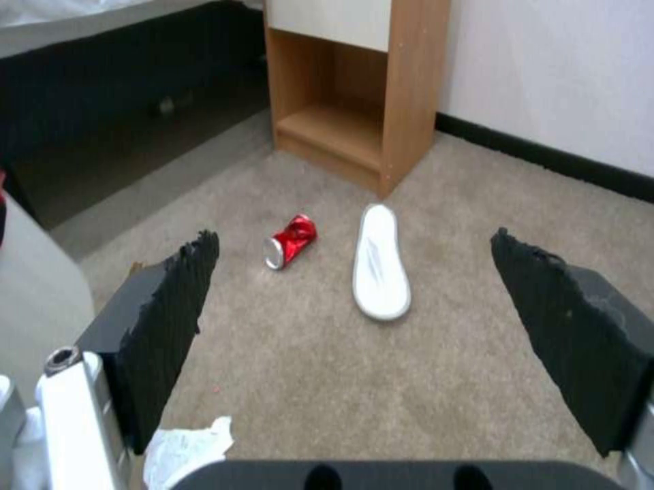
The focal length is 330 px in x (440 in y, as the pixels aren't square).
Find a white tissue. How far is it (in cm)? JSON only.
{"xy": [183, 446], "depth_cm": 46.1}
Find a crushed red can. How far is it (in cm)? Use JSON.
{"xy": [291, 240], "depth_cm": 70.4}
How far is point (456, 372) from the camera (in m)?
0.538
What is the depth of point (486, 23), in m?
0.903
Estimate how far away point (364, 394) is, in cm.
51.9
